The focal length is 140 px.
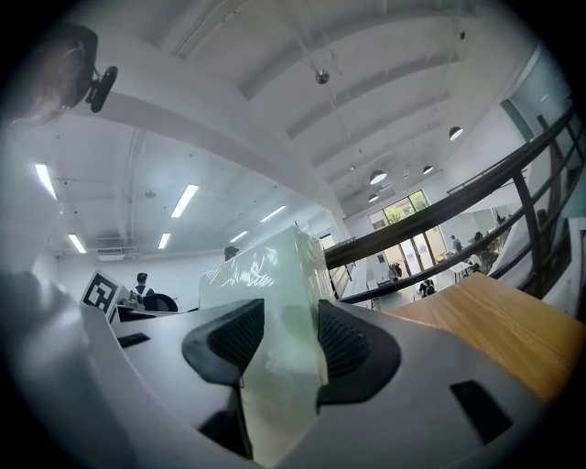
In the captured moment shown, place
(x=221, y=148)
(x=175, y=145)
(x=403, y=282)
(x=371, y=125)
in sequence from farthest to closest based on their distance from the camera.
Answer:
1. (x=371, y=125)
2. (x=175, y=145)
3. (x=221, y=148)
4. (x=403, y=282)

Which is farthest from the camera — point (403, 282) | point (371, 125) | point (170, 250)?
point (170, 250)

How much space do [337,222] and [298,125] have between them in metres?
3.675

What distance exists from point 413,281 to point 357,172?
6.024m

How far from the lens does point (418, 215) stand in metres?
0.427

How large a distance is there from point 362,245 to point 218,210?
16.756 feet

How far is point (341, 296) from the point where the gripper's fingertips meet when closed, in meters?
2.193

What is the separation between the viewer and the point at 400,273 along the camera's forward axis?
594.6 cm

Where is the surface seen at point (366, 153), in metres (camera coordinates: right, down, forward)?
(2.729, -2.872, 4.216)

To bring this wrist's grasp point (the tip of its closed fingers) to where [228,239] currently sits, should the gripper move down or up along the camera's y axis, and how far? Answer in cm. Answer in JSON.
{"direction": "down", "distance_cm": 26.5}

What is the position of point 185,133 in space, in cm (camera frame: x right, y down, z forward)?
(-81.3, -77.6, 77.9)

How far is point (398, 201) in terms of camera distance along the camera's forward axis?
576.8 centimetres

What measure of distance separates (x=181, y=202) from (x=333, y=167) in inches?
185.24

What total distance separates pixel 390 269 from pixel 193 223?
9.221 metres

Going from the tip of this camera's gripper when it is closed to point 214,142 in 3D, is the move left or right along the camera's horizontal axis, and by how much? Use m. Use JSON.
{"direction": "left", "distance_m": 0.653}

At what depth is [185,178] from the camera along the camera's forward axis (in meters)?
2.856

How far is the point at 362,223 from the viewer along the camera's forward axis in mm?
6722

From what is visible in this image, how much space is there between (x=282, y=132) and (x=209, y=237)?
18.347 feet

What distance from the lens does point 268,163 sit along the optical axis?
1560 mm

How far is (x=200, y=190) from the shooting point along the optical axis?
3466mm

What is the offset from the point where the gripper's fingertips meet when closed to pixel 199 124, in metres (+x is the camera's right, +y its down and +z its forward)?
(-0.687, -0.885, 0.671)

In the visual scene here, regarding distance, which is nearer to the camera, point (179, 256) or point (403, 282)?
point (403, 282)

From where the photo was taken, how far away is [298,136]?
2.948 meters

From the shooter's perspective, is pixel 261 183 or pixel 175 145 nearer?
pixel 175 145

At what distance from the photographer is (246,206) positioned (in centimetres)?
518.1

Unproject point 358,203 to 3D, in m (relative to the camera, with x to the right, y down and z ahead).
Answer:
(3.475, -1.519, 6.620)
